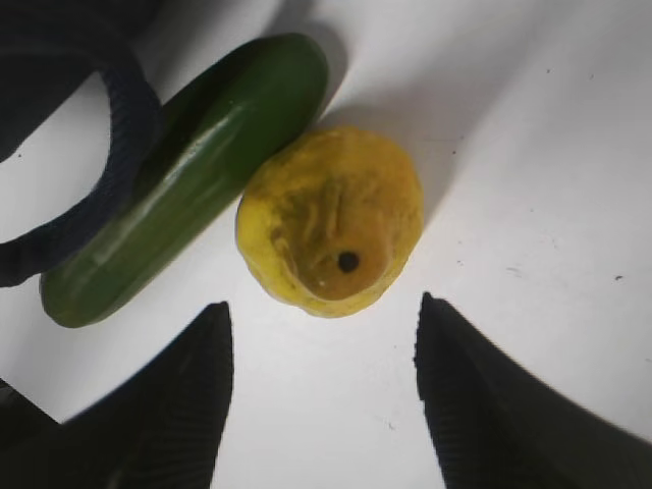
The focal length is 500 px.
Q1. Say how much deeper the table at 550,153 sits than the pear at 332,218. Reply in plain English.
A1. The gap is 3.8 cm.

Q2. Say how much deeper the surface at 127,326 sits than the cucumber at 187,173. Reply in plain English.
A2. The gap is 8.2 cm.

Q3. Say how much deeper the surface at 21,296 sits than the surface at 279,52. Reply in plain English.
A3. The gap is 10.6 cm.

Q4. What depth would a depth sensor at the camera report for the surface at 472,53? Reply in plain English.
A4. About 19.4 cm from the camera.

